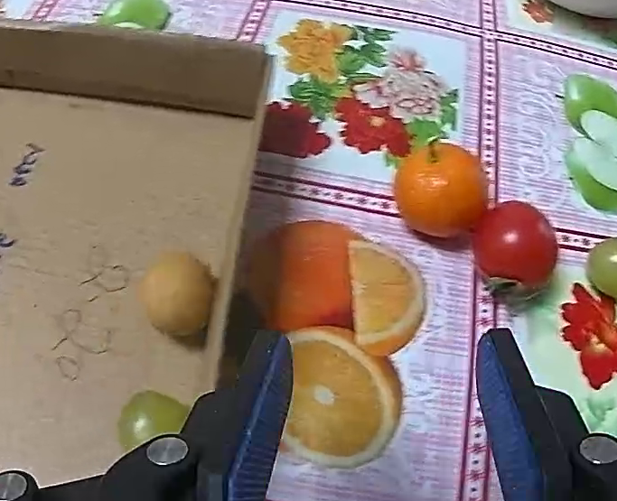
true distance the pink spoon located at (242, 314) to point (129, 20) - Pink spoon not visible.
small green fruit visible - Yes.
distance between point (607, 162) and point (198, 44) - 19.0 cm.
distance camera to point (264, 255) - 20.3 cm.
